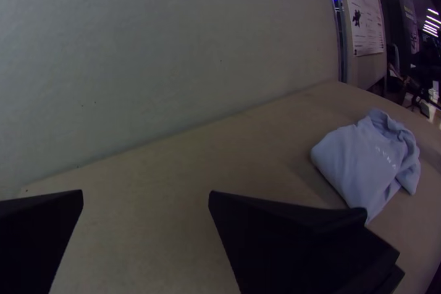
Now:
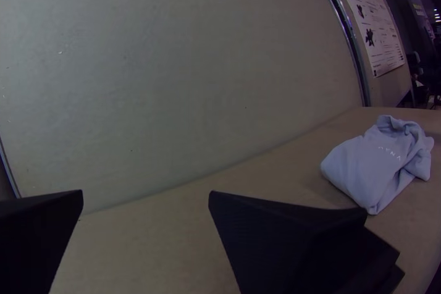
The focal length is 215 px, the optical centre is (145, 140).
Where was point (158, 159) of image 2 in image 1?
[114, 115]
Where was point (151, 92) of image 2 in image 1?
[110, 35]
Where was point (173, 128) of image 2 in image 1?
[134, 78]
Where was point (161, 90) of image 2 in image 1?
[122, 32]
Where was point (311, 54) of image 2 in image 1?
[296, 18]
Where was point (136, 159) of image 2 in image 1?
[88, 115]
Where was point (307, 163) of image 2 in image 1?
[289, 139]
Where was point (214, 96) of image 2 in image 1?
[185, 44]
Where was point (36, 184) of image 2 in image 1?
out of view
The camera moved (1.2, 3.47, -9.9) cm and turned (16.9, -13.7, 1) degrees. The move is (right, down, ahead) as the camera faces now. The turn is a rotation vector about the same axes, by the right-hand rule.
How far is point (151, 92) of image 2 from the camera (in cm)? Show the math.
In image 1: (110, 35)
Lens distortion: too large to triangulate
Depth ~ 55.9 cm
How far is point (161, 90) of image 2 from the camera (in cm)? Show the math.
In image 1: (122, 32)
Lens distortion: too large to triangulate
Depth ~ 56.0 cm
